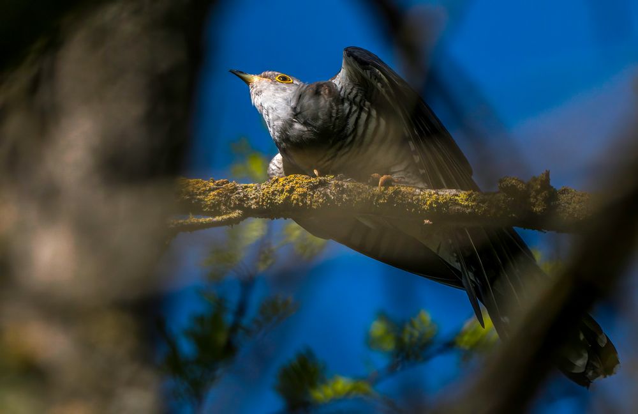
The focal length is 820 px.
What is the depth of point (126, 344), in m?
0.34
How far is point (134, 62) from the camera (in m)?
0.36
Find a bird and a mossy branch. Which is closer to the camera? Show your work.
Bird: pixel (418, 158), depth: about 53.8 cm
Mossy branch: pixel (388, 203), depth: about 47.3 cm
Comparison: 47.3 < 53.8
Closer to the camera: mossy branch
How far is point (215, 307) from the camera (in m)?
0.47
